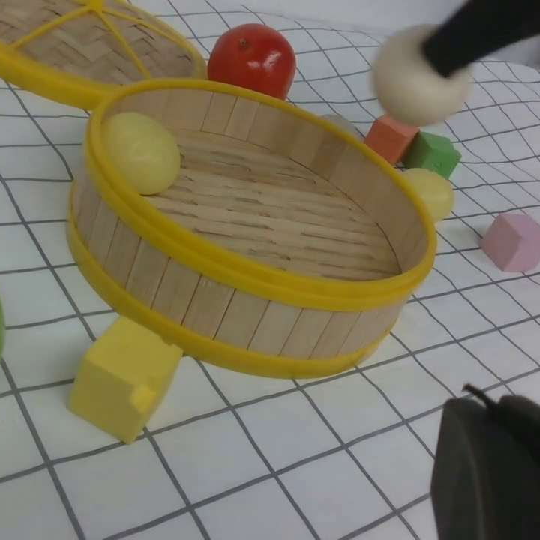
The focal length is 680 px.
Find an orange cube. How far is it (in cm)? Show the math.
Pixel: (390, 136)
Edges: (372, 126), (408, 148)
Size in pixels = √((408 − 372)² + (148 − 126)²) = 42 px
Actual size ≈ 3.8 cm
Distance = focal length × actual size ÷ size in pixels = 680 × 3.8 ÷ 42 = 61.5 cm
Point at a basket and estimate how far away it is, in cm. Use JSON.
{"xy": [273, 248], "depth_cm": 40.6}
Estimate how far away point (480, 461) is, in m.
0.10
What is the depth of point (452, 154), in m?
0.61
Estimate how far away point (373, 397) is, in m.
0.38
